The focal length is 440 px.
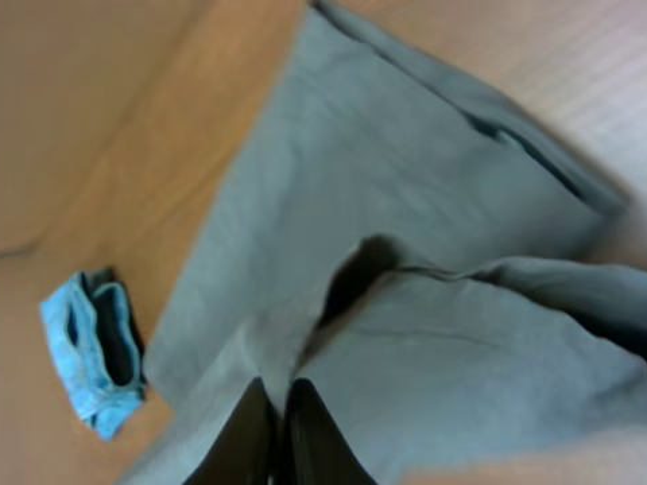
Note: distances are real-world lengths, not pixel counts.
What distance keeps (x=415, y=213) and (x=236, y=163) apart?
0.21m

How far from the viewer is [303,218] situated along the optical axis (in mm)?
384

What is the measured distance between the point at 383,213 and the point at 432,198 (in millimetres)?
41

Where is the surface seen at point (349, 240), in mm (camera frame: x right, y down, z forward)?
(20, -2, 351)

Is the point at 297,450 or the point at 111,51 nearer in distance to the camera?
the point at 297,450

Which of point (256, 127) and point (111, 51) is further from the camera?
point (111, 51)

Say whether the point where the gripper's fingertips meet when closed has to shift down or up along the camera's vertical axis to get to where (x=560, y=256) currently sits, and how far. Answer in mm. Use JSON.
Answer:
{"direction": "up", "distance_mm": 27}

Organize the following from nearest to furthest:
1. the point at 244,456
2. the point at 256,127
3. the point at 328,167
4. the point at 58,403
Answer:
the point at 244,456, the point at 328,167, the point at 256,127, the point at 58,403

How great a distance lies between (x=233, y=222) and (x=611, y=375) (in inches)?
13.14

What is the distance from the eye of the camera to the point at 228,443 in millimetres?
63

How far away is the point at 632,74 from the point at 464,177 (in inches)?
3.71

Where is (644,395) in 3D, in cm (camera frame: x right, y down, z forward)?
(15.4, 7.4, 22.5)

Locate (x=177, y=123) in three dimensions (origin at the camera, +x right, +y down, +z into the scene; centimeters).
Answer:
(-17.5, -14.2, 50.5)

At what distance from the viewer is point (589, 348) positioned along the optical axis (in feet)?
0.71

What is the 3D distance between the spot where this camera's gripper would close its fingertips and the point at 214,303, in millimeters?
412

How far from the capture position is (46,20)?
0.39 m

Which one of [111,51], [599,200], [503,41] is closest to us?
[599,200]

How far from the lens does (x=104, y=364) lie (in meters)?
0.60

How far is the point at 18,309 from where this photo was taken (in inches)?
35.83

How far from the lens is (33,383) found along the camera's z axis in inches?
34.75

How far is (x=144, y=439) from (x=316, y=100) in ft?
1.92

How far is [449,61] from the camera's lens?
0.964 ft

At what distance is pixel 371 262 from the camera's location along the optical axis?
33.5cm

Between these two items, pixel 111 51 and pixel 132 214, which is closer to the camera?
pixel 111 51

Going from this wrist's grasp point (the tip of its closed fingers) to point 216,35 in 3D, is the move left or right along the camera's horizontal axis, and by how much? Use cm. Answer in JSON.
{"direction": "left", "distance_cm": 10.2}

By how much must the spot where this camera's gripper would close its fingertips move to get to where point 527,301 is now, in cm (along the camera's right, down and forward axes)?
(11.4, -0.4, 14.1)

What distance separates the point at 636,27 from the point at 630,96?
0.109 ft
